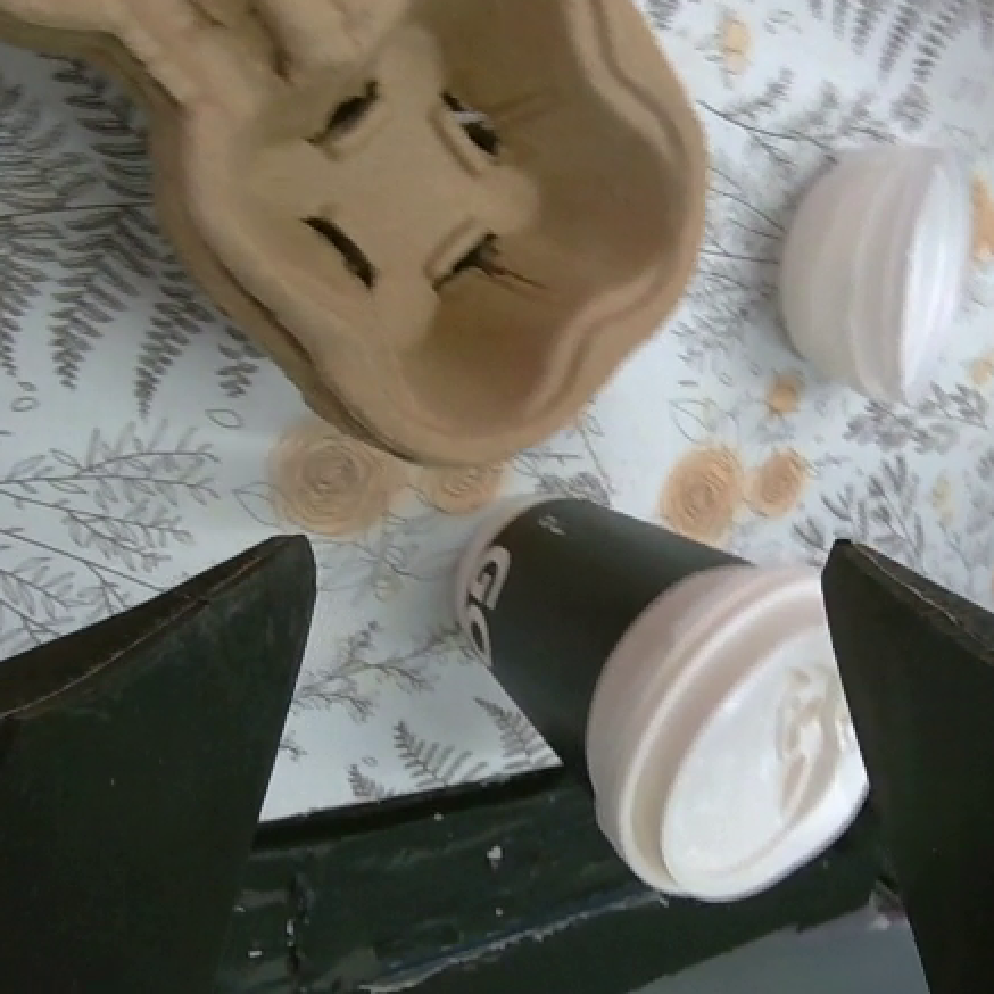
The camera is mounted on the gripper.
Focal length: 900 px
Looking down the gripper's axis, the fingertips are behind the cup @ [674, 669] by 8 mm.
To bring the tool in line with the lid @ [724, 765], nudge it right.
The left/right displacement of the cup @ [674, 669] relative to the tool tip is 22 mm to the right.
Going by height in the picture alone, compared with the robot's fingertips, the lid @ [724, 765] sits lower.
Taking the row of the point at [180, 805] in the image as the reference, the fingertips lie above it.
